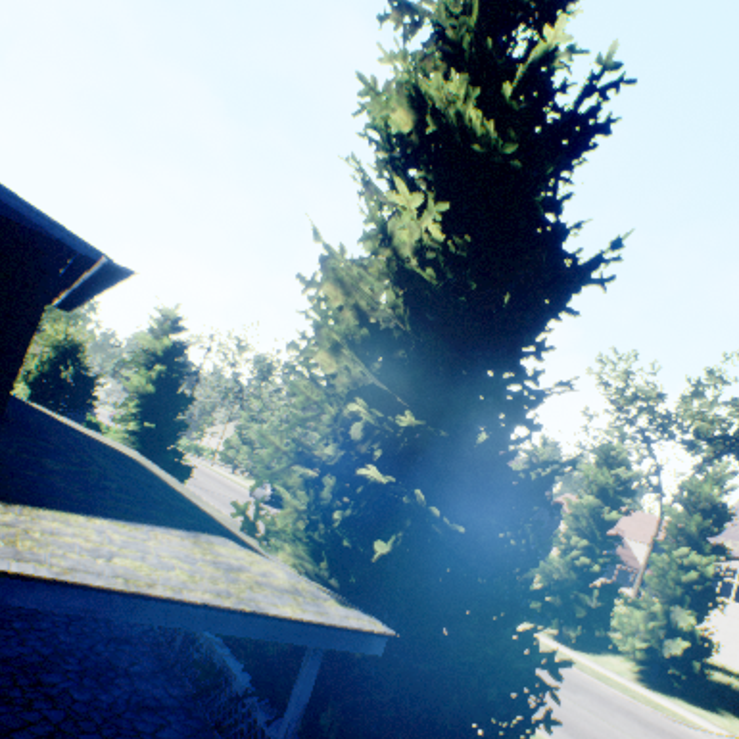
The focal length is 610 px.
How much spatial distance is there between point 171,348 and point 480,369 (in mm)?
24605

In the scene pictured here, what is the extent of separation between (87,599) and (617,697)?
22068mm

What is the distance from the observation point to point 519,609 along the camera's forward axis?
11079mm

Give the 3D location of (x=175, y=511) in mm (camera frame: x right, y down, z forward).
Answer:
(-2911, 2203, 9496)

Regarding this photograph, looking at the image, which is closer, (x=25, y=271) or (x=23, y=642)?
(x=25, y=271)

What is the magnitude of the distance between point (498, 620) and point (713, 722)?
18.0 meters

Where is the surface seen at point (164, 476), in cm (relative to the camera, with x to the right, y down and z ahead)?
(-560, 305, 1740)

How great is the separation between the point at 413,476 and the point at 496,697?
12.9 ft

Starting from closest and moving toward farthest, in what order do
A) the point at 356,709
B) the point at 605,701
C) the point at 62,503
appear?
1. the point at 62,503
2. the point at 356,709
3. the point at 605,701

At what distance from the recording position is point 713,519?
26116mm

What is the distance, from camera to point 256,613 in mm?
7324

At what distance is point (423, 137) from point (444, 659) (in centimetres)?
839

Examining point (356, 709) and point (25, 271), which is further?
point (25, 271)

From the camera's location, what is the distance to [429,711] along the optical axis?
9459 mm

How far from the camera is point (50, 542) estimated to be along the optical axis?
7.00m

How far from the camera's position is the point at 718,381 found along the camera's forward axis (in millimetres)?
43178

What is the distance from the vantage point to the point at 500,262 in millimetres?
9617

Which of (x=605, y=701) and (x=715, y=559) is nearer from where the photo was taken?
(x=605, y=701)

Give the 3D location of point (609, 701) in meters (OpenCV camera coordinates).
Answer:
(8.80, 12.15, 20.58)

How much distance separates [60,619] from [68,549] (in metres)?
7.84

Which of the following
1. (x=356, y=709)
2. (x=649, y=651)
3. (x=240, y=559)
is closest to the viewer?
(x=240, y=559)

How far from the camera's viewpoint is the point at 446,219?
10.2 metres

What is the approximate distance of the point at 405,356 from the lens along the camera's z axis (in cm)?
990
